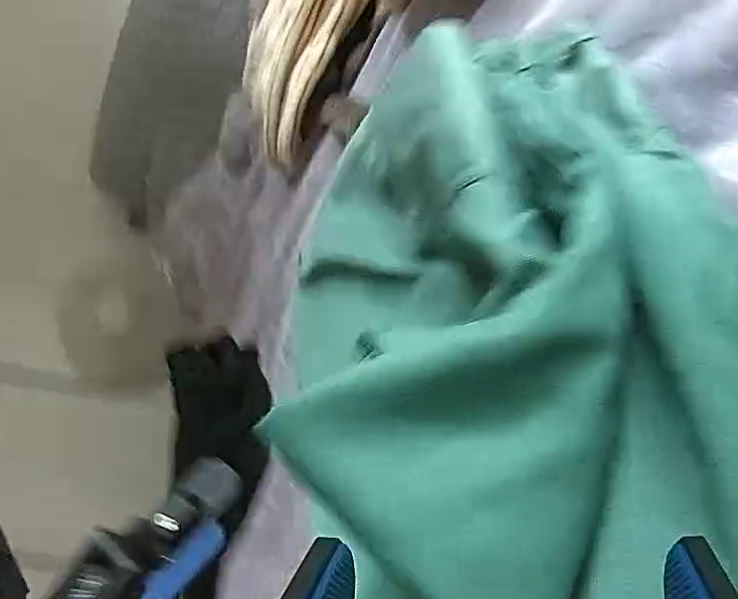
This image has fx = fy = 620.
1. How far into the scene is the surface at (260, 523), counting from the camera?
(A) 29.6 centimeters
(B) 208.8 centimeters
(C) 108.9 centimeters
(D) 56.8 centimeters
D
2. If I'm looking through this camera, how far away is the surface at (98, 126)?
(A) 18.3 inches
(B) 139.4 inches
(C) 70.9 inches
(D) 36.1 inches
C
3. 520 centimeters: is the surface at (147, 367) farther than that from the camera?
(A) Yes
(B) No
B
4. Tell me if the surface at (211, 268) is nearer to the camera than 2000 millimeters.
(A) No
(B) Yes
B
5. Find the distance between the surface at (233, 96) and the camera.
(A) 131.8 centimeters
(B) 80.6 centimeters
A
